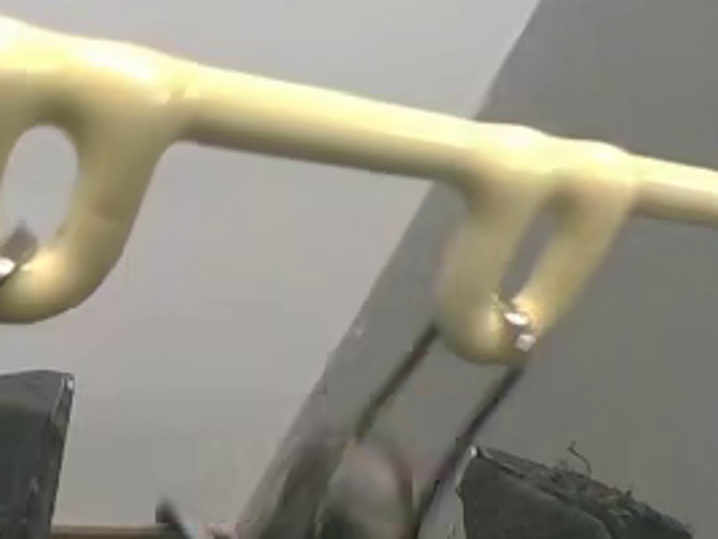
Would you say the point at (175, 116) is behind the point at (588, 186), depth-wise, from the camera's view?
No.

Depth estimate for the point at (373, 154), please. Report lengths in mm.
Approximately 93 mm.

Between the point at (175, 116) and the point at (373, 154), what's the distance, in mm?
Approximately 21 mm.

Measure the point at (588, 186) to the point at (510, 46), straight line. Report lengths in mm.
Approximately 919 mm.

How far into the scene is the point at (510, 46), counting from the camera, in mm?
Approximately 1002 mm.

